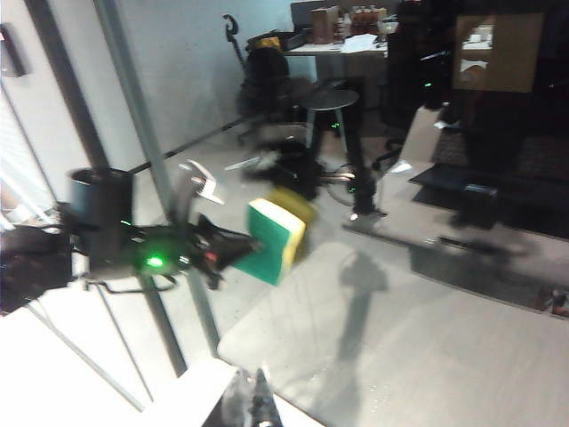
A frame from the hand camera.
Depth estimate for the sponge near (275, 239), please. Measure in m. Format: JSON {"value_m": 0.504}
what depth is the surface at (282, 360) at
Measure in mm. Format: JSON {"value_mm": 837}
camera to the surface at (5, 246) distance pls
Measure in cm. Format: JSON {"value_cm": 38.0}
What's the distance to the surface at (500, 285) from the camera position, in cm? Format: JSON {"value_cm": 95.0}
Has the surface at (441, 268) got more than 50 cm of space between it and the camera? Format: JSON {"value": true}
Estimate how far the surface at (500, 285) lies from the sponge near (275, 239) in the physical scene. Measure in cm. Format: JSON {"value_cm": 69.2}
